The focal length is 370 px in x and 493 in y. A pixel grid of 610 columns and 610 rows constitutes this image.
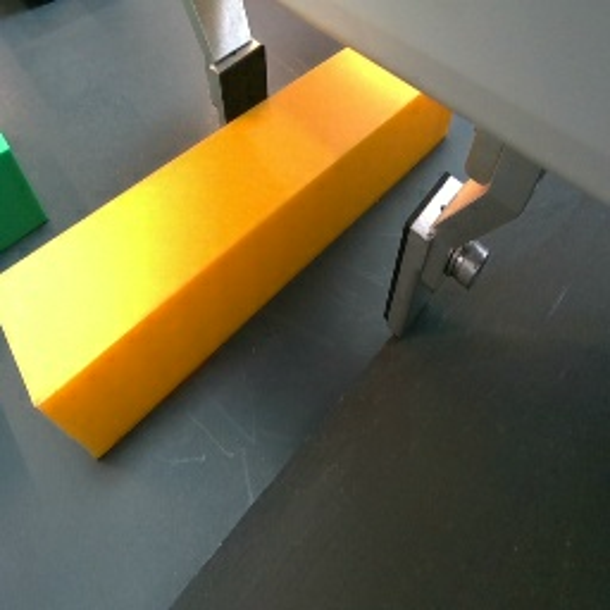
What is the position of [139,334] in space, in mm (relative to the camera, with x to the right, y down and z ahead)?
(-44, 6, 103)

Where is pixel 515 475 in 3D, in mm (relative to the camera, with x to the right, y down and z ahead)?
(42, 25, 71)

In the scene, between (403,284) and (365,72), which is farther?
(365,72)

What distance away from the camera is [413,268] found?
0.11 metres

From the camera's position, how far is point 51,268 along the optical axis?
0.354 ft

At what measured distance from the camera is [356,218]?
0.515ft

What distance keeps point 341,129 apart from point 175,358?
0.283 ft

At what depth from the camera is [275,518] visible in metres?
0.10

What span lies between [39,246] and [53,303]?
2.78 inches

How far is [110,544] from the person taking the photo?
112mm

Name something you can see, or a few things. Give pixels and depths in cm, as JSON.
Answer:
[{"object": "long yellow-orange bar", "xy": [215, 251], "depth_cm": 11.3}]

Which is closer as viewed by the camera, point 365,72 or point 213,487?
point 213,487

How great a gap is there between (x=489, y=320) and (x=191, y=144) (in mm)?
149

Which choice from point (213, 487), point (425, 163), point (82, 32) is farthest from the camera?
point (82, 32)

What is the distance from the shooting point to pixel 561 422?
73 mm

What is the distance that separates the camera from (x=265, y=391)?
134mm

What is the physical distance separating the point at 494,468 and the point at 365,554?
2.9cm

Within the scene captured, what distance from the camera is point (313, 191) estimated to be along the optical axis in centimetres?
13.1
